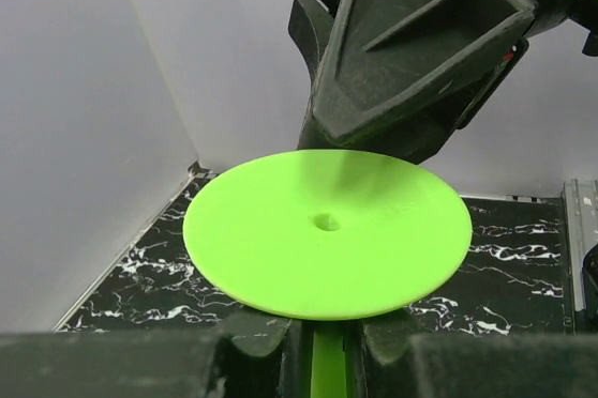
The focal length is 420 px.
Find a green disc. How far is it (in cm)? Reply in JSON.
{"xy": [310, 234], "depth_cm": 10.0}
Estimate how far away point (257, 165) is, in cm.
12.9
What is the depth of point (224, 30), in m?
0.695
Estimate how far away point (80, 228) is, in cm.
69.1
